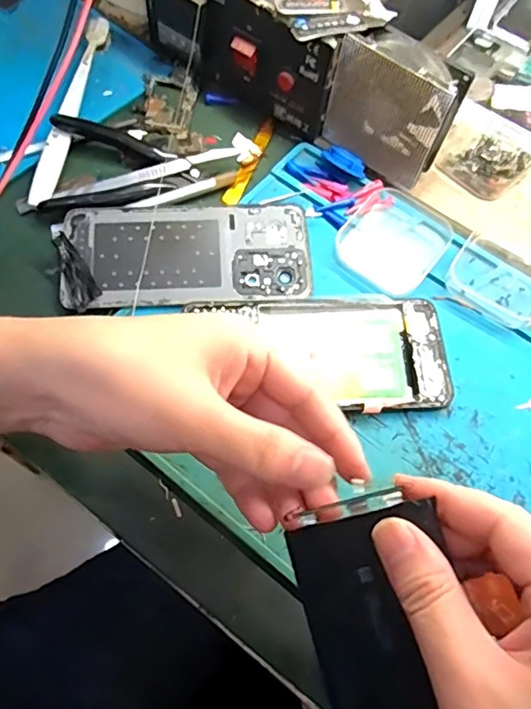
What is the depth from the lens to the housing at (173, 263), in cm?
35.3
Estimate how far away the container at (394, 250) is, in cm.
36.5
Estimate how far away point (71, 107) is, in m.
0.395
